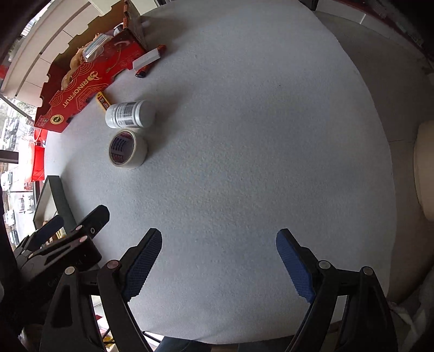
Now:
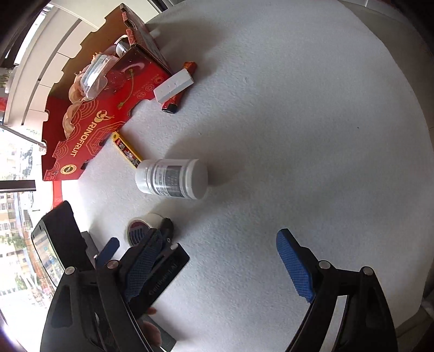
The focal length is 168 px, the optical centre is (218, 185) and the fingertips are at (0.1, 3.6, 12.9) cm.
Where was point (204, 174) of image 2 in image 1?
[152, 115]
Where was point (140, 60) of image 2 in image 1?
[127, 39]
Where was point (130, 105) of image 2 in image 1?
[115, 71]
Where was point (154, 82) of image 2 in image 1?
[134, 56]
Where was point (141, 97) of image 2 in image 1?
[123, 66]
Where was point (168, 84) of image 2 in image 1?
[143, 57]
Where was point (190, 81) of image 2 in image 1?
[157, 55]
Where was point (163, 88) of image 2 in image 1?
[139, 60]
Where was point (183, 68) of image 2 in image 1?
[156, 48]
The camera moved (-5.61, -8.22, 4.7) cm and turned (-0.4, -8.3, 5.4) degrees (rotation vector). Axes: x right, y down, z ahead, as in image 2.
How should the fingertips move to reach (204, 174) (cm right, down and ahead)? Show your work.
Match in image 1: (152, 115)
Lens distortion: too large to triangulate
Estimated depth: about 16.4 cm
Right of the camera = (x - centre x) * depth / focal length = (204 - 218) * 16.4 / 168 = -1.4 cm
Down from the camera = (y - centre y) * depth / focal length = (174 - 185) * 16.4 / 168 = -1.1 cm
From the fingertips = (right, down, depth) - fingertips = (-1.4, -1.1, 16.4) - (0.1, 3.6, 12.9) = (-1.5, -4.7, 3.5) cm
Between the fingers? no
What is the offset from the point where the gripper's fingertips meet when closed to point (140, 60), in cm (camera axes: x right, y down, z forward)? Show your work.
Match in image 1: (127, 39)
Lens distortion: too large to triangulate
Estimated depth: about 12.4 cm
Right of the camera: about -8.2 cm
Down from the camera: about -13.0 cm
From the fingertips = (right, down, depth) - fingertips = (-8.2, -13.0, 12.4) - (0.1, 3.6, 12.9) = (-8.3, -16.6, -0.5) cm
Between the fingers? no
